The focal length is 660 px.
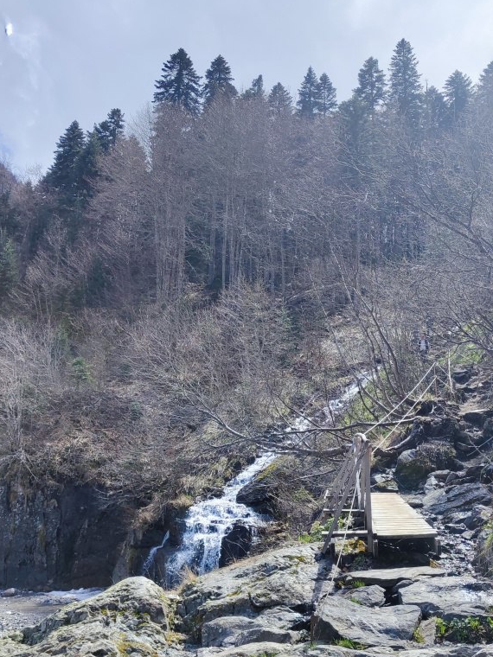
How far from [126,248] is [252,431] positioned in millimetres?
22643

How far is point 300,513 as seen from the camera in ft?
48.1

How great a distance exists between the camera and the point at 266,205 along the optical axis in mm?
37584

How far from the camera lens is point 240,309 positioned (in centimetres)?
2719

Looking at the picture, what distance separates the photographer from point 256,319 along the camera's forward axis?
1003 inches

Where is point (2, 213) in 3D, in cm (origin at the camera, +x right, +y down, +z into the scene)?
(-1674, -780, 4725)

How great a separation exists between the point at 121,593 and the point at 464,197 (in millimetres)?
13732

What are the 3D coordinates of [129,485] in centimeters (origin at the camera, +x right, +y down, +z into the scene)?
(-347, 466, 1928)

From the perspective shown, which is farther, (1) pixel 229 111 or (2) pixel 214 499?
(1) pixel 229 111

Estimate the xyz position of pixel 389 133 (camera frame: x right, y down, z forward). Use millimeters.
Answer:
(6520, -8772, 30482)

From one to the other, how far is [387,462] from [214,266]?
23.9 metres

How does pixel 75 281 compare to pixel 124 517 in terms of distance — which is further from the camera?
pixel 75 281

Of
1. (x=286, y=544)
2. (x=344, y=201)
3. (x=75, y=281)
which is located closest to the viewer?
(x=286, y=544)

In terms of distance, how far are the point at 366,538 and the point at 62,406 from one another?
18.2 meters

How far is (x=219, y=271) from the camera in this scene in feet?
125

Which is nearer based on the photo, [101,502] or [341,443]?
[341,443]

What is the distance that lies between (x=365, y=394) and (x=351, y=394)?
366 cm

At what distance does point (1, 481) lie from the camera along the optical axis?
69.4 feet

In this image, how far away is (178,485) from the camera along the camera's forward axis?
18.7 metres

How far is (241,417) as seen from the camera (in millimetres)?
19244

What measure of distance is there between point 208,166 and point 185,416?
20.3 metres

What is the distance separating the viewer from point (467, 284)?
49.1 feet

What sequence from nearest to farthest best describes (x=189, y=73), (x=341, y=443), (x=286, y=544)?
(x=286, y=544), (x=341, y=443), (x=189, y=73)
